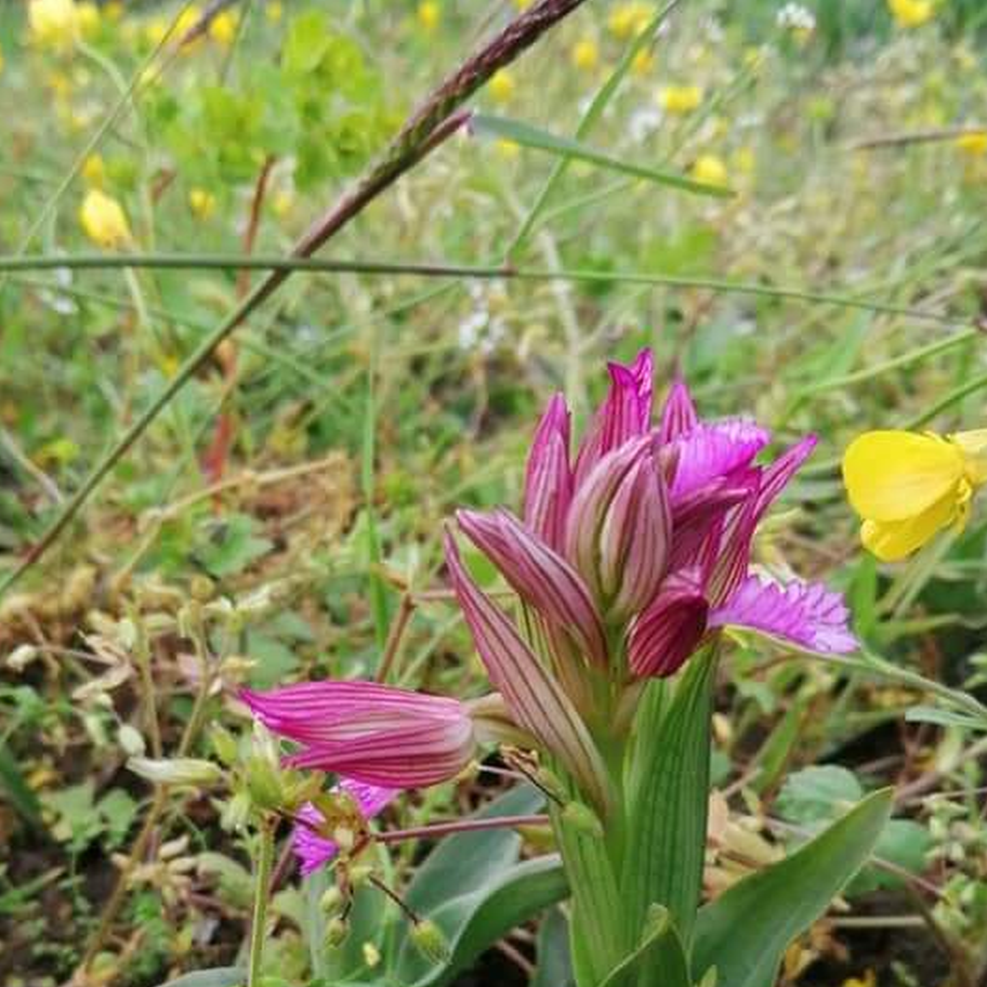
[request] Could you work out the distance between the purple flower bud at [528, 684] and the broad green leaf at [753, 974]?
[reply] 8.1 centimeters.
[request] The broad green leaf at [753, 974] or the purple flower bud at [528, 684]: which one is farther away from the camera?
[reply] The broad green leaf.
[request] Give an estimate of the distance between the surface at [657, 647] and the yellow buttercup flower at [919, 484].
[reply] 5.0 centimeters.
[request] Is the separation between the yellow buttercup flower at [919, 484] and the camera under 10 centimeters?
[reply] No.
[request] What's the depth of the surface at [644, 556] in this frame?
[reply] 25.5 centimeters.
[request] Length of the straight line joining the surface at [355, 824] and the surface at [365, 757]?
[reply] 1.3 centimeters.
